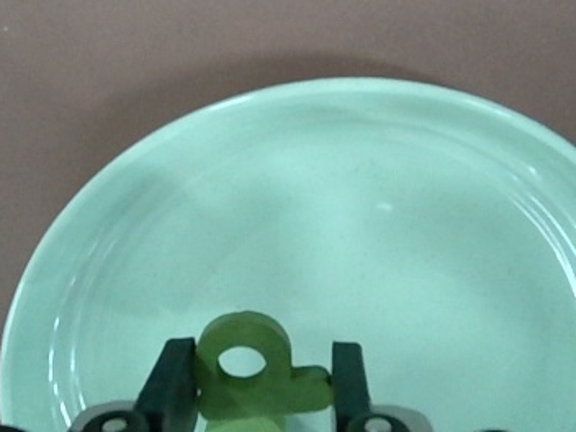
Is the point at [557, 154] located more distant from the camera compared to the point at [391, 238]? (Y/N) N
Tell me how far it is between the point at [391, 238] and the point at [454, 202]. Around 21 mm
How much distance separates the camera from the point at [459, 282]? Around 196 mm
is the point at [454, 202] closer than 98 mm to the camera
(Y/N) N
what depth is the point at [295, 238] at Around 191 mm
